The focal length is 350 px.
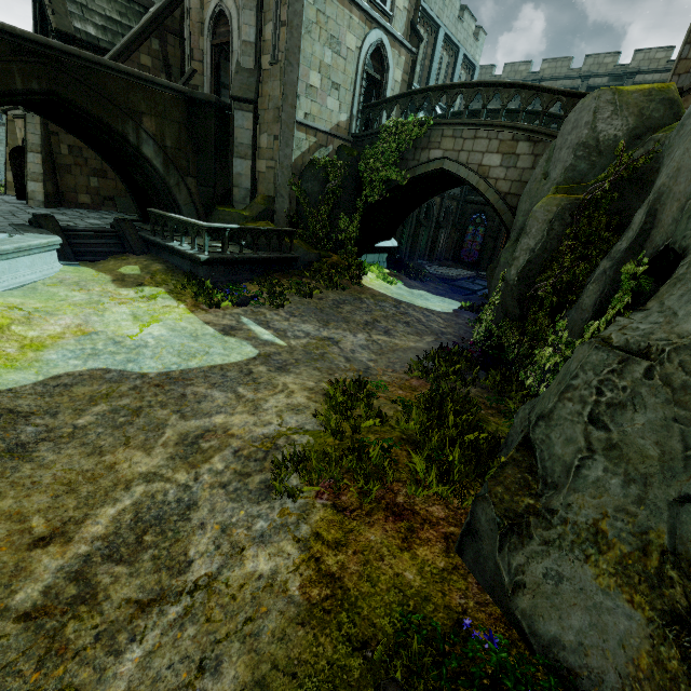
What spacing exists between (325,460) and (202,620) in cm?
210

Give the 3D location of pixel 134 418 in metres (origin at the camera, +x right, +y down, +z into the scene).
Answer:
(-3.22, 1.11, 5.27)

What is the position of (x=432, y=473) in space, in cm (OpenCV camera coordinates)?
(96, 141, 381)

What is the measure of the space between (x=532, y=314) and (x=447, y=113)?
9295mm

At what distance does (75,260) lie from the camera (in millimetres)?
10797

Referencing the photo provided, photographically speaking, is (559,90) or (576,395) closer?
(576,395)

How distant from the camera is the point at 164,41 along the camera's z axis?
17453 mm

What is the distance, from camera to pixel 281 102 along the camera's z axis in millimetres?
12617

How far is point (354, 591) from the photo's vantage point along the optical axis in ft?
10.1

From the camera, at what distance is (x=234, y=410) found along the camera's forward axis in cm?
567

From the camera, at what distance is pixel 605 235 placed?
7031 millimetres

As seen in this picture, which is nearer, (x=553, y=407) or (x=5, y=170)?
(x=553, y=407)

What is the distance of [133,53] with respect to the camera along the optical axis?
16.7 metres

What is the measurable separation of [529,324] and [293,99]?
37.5 ft

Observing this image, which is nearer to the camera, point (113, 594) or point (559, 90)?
point (113, 594)

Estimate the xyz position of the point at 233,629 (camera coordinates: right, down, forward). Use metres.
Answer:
(-0.96, 2.44, 2.96)

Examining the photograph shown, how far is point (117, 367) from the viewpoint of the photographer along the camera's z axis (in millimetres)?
6367

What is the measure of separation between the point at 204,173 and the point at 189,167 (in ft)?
1.78

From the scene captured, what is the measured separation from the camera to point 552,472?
305 centimetres

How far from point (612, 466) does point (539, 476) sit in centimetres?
58

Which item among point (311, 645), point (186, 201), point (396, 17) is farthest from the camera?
point (396, 17)

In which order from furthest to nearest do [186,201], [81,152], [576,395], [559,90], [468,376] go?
[81,152] → [186,201] → [559,90] → [468,376] → [576,395]

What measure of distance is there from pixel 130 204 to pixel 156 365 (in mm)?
16323
